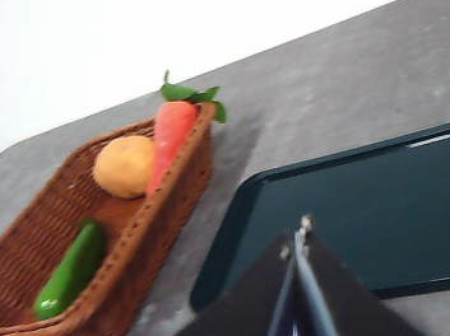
**Is the carrot @ x=176, y=116 within a radius of 34 centimeters around the gripper fingertips? (yes/no)**
no

**How far to the side of the end effector does the pepper lie? Use a full sentence.**
Compared with the fingertips, the pepper sits off to the side by 18.1 centimeters to the left.

**What's the left-right separation from the fingertips to the brown wicker basket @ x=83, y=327? Use a full sentence.**
For the fingers to line up with the brown wicker basket, the hand should shift 14.0 centimeters to the left.

**What up/down adjustment of the end effector, in its own frame, centers it on the brown wicker basket? Use a full sentence.**
In the gripper frame, the vertical correction needed to align with the brown wicker basket is 18.6 centimeters down.

